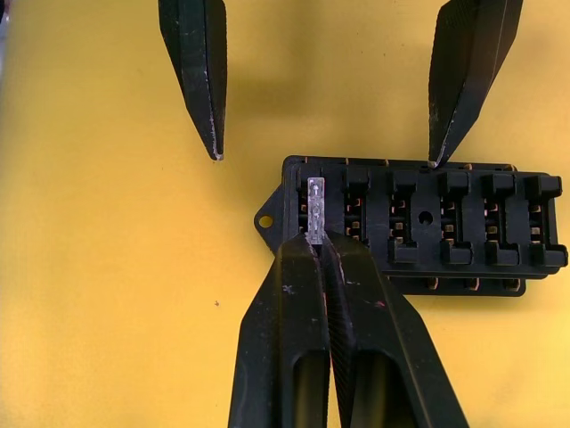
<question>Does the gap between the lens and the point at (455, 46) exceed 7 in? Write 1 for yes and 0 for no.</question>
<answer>0</answer>
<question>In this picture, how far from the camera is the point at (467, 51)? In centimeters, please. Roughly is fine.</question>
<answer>10 cm</answer>
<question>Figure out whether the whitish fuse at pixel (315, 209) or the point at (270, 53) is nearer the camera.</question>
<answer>The whitish fuse at pixel (315, 209)</answer>
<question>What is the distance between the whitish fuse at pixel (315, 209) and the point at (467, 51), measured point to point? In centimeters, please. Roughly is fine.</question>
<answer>6 cm</answer>
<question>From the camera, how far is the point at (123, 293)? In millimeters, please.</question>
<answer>124 mm</answer>
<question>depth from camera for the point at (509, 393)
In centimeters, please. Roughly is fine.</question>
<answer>12 cm</answer>
